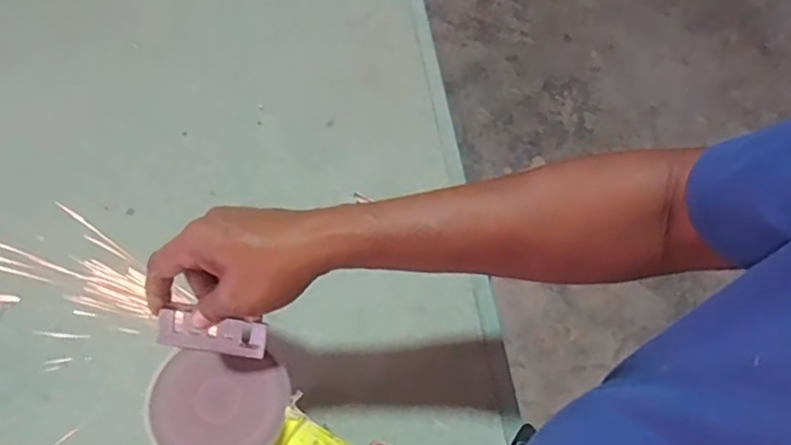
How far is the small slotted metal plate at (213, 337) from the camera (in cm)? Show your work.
Edge pixels: (158, 322), (266, 338)
Real span: about 8.5 cm
Span in pixels = sqrt((266 - 158)^2 + (338 - 322)^2) = 109 px
Focal length: about 600 px
Distance = focal length * real span / span in pixels = 600 * 8.5 / 109 = 46.8 cm
